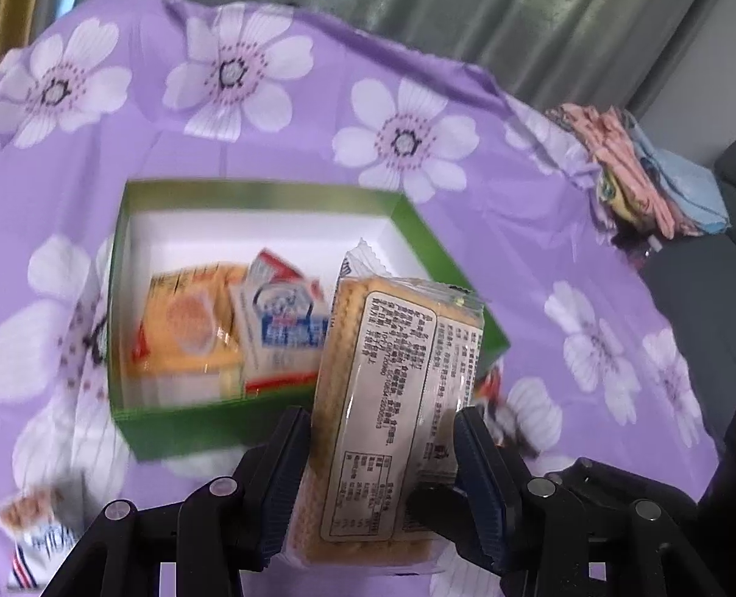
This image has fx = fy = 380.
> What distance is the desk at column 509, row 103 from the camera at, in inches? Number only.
22.2
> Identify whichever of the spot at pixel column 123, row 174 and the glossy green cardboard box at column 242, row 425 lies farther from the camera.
spot at pixel column 123, row 174
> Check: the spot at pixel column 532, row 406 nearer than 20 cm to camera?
No
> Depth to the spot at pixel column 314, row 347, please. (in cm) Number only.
23.7
